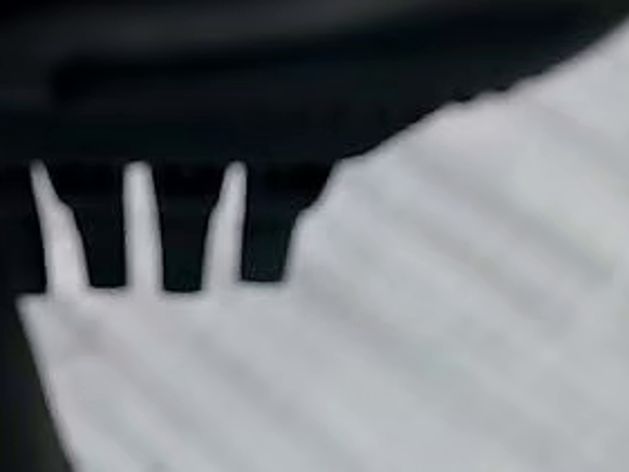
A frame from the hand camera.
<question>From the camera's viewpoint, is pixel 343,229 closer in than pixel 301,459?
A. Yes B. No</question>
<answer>B</answer>
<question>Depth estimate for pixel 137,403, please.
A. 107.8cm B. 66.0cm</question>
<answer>B</answer>
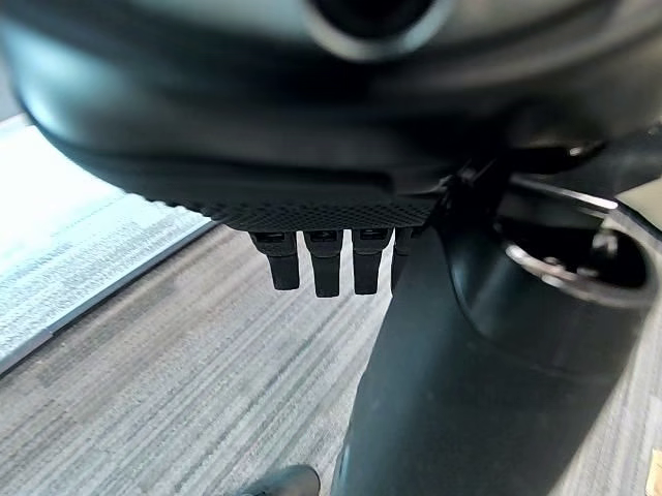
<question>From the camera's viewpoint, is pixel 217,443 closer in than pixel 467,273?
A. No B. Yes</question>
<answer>A</answer>
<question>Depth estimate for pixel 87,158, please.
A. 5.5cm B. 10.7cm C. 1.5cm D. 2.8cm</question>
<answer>A</answer>
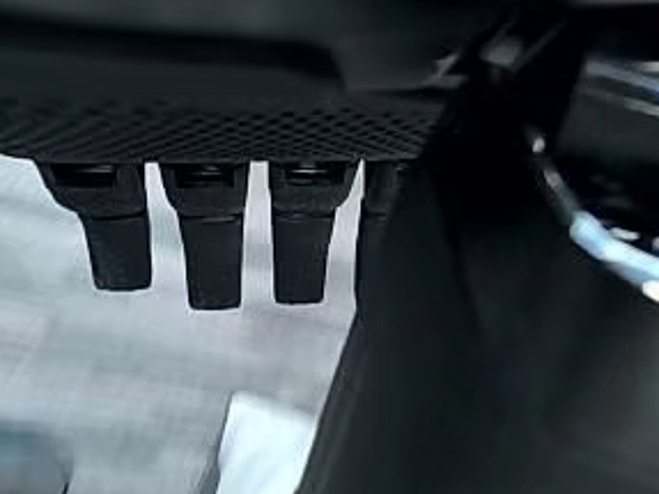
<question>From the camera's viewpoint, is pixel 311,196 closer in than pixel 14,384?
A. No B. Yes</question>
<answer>B</answer>
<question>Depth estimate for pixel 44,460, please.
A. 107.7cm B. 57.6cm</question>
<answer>B</answer>
